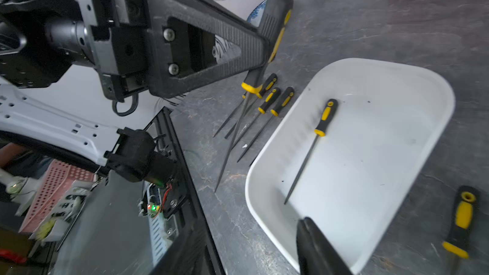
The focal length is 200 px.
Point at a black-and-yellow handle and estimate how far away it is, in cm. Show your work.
Position in the image: (455, 244)
Opposite edges: (455, 254), (467, 185)
Size in pixels = sqrt((467 - 455)**2 + (254 - 185)**2) = 70 px
Actual size ~ 6.2 cm
Depth = focal length * actual size / size in pixels = 200 * 6.2 / 70 = 17.7 cm
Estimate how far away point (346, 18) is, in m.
0.44
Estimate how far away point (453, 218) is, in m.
0.19
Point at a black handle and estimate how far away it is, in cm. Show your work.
Position in the image: (332, 105)
Opposite edges: (318, 135), (334, 99)
Size in pixels = sqrt((334 - 318)**2 + (135 - 99)**2) = 39 px
Actual size ~ 6.0 cm
Depth = focal length * actual size / size in pixels = 200 * 6.0 / 39 = 30.8 cm
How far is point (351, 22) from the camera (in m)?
0.43
